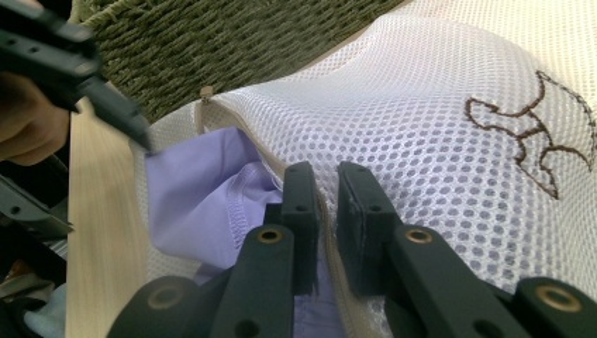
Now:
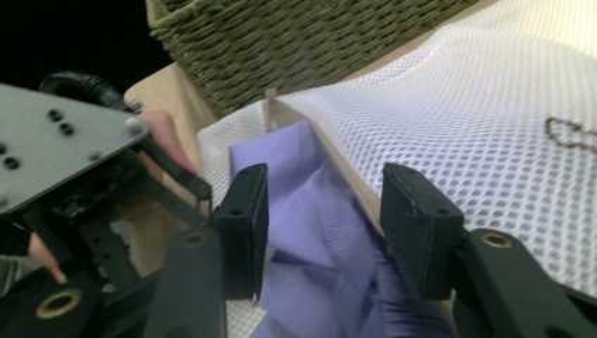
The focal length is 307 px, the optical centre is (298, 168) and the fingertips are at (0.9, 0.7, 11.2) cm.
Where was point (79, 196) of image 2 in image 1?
out of view
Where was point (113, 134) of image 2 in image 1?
out of view
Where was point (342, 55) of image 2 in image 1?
[283, 53]
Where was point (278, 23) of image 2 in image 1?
[208, 24]
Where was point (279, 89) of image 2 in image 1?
[217, 90]
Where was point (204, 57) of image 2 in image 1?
[132, 64]
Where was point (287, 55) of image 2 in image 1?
[224, 57]
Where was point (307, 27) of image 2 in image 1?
[241, 27]
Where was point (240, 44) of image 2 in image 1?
[170, 48]
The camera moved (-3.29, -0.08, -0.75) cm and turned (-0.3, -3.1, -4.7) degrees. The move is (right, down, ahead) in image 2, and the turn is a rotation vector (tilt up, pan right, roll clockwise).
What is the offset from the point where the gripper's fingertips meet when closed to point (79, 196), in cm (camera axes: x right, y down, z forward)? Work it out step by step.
Match in image 1: out of view, so can't triangulate
Estimated depth ≈ 15.8 cm
Right of the camera = (x − centre x) × depth ÷ focal length = (79 − 298) × 15.8 ÷ 307 = -11.3 cm
Down from the camera = (y − centre y) × depth ÷ focal length = (196 − 168) × 15.8 ÷ 307 = 1.4 cm
Offset = (right, down, depth) − fingertips = (-11.3, 1.4, 15.8) − (0.9, 0.7, 11.2) = (-12.2, 0.7, 4.6) cm
Between the fingers? no
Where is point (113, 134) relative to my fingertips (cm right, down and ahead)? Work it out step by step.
Match in image 1: out of view, so can't triangulate
Estimated depth ≈ 12.2 cm
Right of the camera = (x − centre x) × depth ÷ focal length = (113 − 298) × 12.2 ÷ 307 = -7.4 cm
Down from the camera = (y − centre y) × depth ÷ focal length = (134 − 168) × 12.2 ÷ 307 = -1.4 cm
Offset = (right, down, depth) − fingertips = (-7.4, -1.4, 12.2) − (0.9, 0.7, 11.2) = (-8.3, -2.1, 1.0) cm
Between the fingers? no
